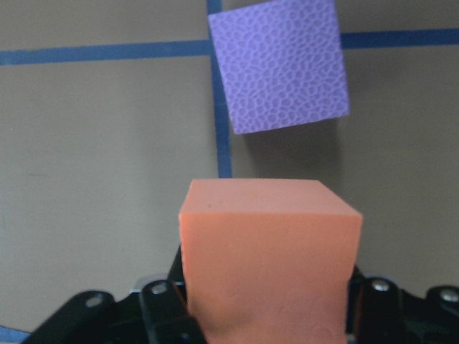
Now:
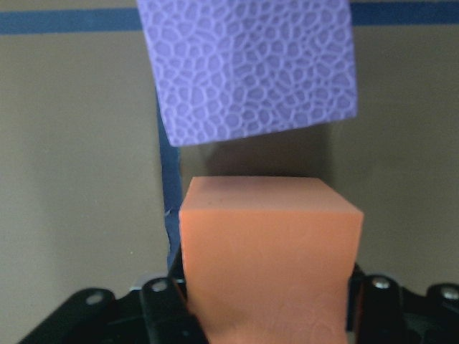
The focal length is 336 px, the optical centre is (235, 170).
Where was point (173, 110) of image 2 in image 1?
[237, 112]
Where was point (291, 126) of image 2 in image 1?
[307, 121]
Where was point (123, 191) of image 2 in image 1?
[188, 168]
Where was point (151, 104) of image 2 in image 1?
[209, 106]
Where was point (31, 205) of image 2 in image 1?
[123, 178]
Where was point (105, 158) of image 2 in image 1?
[176, 144]
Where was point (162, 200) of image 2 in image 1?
[215, 174]
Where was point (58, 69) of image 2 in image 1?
[145, 82]
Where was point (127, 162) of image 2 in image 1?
[191, 147]
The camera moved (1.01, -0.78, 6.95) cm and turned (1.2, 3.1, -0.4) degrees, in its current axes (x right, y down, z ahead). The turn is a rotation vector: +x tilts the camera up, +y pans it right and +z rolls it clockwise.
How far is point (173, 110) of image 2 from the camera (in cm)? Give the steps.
Same point in image 1: (237, 112)
Lens distortion: small
With the camera's turn undone = (237, 112) rotated by (-1.2, -3.1, 0.4) degrees = (219, 119)
Disparity in x = 219 - 173 = 46 px
Pixels from centre = 219 - 235 = -16 px
Depth = (focal length · move right - pixels from centre · move ahead) / disparity = (336 · 1.01 - (-16) · 6.95) / 46 = (339.36 - (-111.2)) / 46 = 450.56 / 46 = 9.8 cm
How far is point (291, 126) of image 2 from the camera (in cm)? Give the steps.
Same point in image 1: (307, 121)
Lens distortion: small
With the camera's turn undone = (307, 121) rotated by (-1.2, -3.1, 0.4) degrees = (288, 129)
Disparity in x = 288 - 291 = -3 px, too small to triangulate
Depth by eye ≈ 10.1 cm
